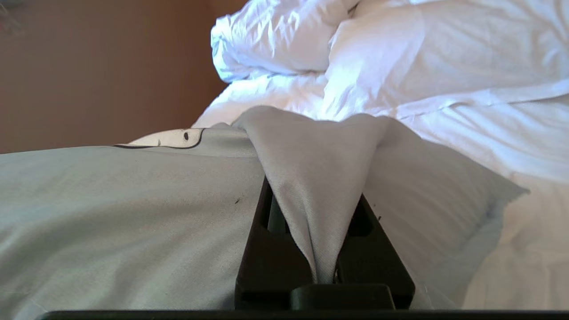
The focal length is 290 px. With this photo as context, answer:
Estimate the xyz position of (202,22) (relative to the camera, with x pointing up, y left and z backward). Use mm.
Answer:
(1102, 659, -2246)

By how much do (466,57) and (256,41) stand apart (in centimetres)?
62.4

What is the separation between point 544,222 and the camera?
42.3 cm

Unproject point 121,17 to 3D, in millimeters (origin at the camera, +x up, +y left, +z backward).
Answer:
(822, 938, -1616)

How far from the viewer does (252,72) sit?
109.7cm

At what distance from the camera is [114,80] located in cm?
157.5

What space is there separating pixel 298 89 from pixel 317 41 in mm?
166

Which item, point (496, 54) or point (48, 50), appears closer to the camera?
point (496, 54)

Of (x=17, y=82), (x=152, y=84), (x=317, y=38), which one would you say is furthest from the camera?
(x=152, y=84)

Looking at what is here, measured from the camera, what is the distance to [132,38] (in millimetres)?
1684

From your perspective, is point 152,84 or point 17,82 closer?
point 17,82

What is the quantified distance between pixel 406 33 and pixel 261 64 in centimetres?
50.5

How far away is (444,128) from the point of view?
639 millimetres

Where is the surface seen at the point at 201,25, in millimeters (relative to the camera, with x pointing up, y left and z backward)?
(1078, 663, -2247)

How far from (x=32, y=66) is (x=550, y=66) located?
178.3 centimetres

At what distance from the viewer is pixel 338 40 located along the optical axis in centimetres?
84.1

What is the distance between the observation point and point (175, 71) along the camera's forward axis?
199.8cm

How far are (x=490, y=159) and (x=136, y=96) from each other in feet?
5.835

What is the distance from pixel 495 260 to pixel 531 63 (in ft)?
1.554

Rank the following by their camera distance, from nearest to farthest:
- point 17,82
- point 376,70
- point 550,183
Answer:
point 550,183 < point 376,70 < point 17,82

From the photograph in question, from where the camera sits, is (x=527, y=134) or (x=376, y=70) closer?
(x=527, y=134)

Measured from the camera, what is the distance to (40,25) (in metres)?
1.253

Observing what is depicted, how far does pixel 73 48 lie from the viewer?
1.379 m
